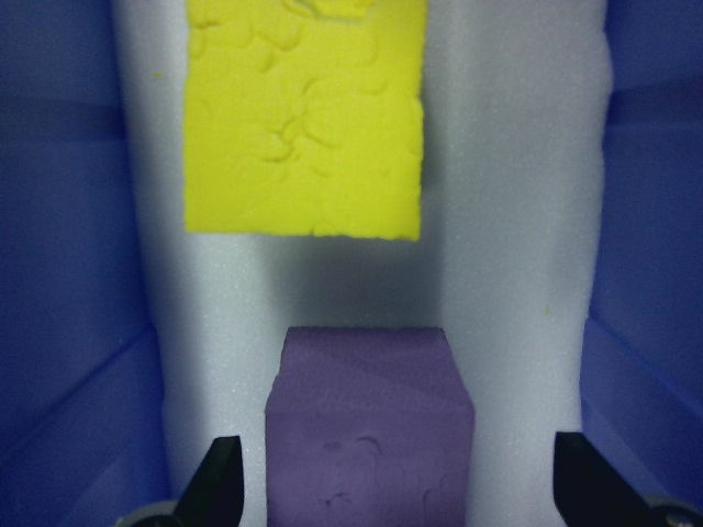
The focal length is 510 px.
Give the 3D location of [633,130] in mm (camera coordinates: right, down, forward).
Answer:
(87, -42, 159)

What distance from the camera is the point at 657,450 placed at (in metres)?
0.153

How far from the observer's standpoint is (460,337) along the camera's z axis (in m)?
0.187

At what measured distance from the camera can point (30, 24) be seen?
0.140m

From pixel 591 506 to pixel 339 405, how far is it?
2.57 inches

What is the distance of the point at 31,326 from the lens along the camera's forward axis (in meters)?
0.140

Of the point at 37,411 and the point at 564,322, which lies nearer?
the point at 37,411

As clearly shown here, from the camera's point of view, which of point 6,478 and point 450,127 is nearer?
point 6,478

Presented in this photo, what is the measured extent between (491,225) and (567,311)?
0.043 meters

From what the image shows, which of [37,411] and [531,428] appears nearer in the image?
[37,411]

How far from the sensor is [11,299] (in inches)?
5.26

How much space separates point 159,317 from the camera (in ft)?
0.630

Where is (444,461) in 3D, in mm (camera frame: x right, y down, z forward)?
(24, 54, 139)

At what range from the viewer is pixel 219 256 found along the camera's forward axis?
0.600 feet

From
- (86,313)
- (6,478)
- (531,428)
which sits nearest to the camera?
(6,478)

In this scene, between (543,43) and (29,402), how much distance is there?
18.5 centimetres

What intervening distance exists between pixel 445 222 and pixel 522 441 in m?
0.093

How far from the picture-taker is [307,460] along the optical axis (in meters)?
0.125

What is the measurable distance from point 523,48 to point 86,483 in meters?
0.196

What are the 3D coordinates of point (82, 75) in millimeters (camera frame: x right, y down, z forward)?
(-87, -60, 161)

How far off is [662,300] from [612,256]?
1.10 inches

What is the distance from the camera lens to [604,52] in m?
0.163

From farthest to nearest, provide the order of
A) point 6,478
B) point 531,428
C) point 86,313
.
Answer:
point 531,428
point 86,313
point 6,478
